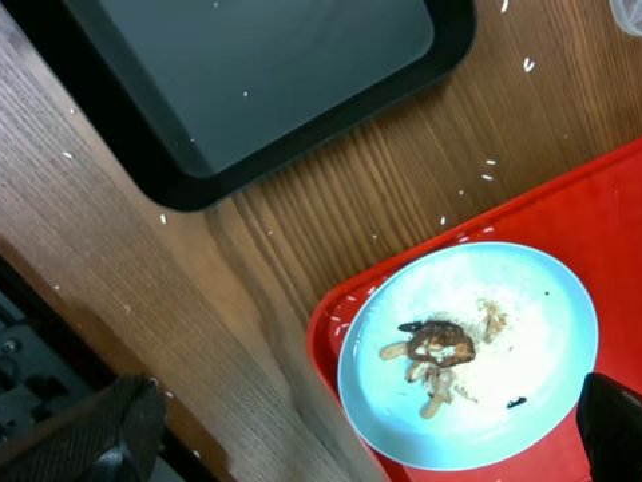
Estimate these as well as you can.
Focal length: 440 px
1. If you stretched a string from the light blue plate at pixel x=458, y=441 straight to the black tray at pixel x=185, y=189, how long would it be? Use inches.
~10.5 inches
2. width of the light blue plate? Use inches.
~7.2 inches
3. Determine whether the light blue plate or the black tray at pixel x=185, y=189 is closer to the camera.
the black tray
